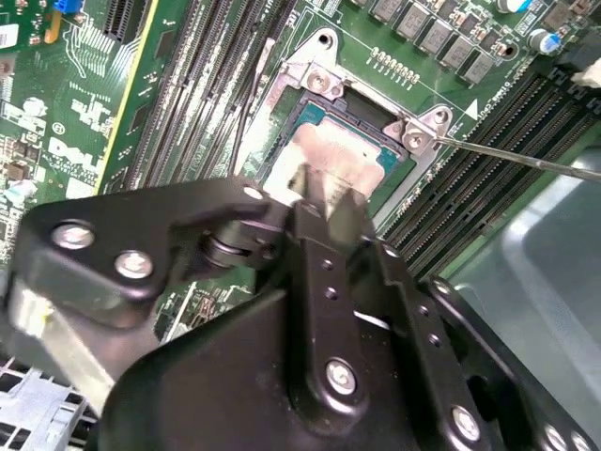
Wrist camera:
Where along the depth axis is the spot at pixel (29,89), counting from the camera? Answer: Approximately 153 mm
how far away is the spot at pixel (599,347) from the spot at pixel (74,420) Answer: Approximately 274 mm
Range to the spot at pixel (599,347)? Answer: Approximately 124 mm
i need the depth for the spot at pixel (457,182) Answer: Approximately 168 mm
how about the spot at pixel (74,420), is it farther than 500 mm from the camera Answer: No
